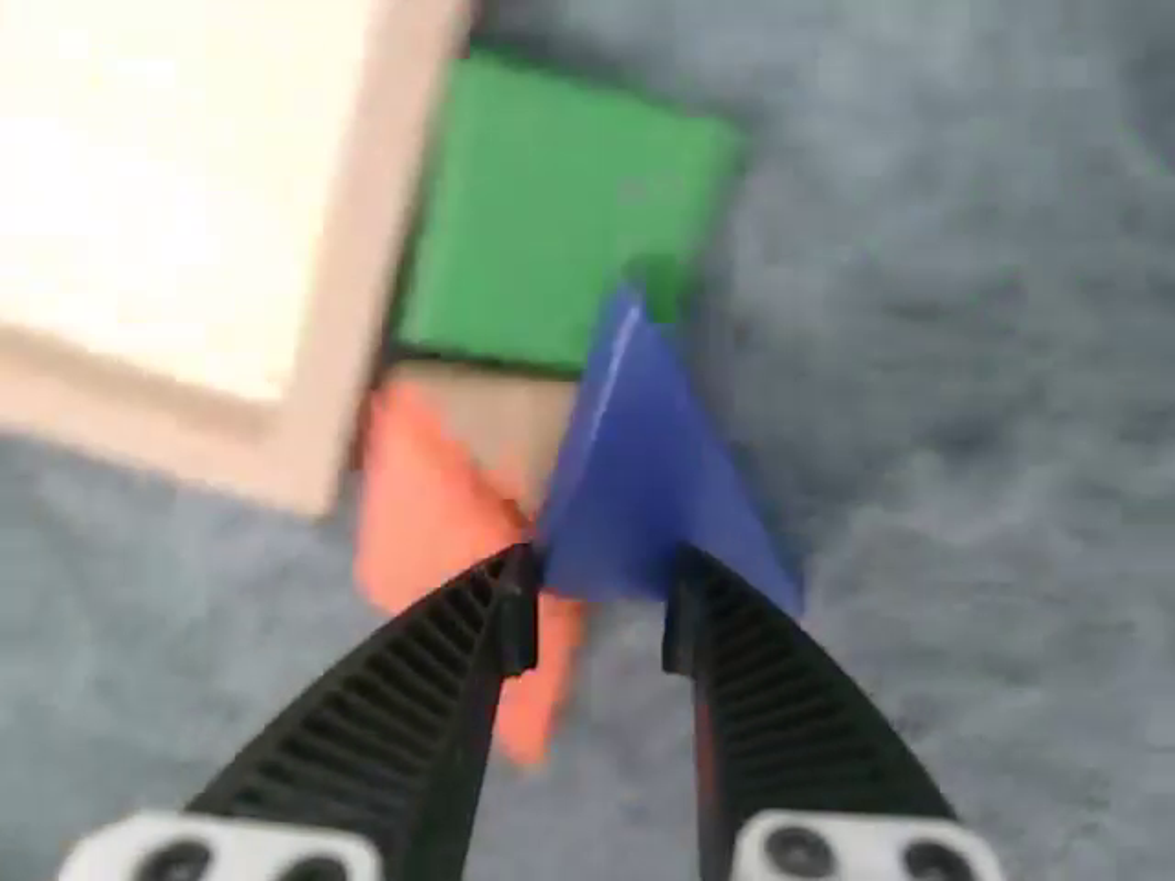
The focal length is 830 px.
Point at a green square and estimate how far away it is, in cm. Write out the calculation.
Position in the image: (564, 184)
Endpoints: (526, 363), (603, 89)
Size in pixels = √((603 − 526)² + (363 − 89)²) = 285 px
True size ≈ 3.7 cm
Depth = focal length × true size ÷ size in pixels = 830 × 3.7 ÷ 285 = 10.8 cm
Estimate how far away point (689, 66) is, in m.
0.101
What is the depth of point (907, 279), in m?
0.112
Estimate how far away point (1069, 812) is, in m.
0.157
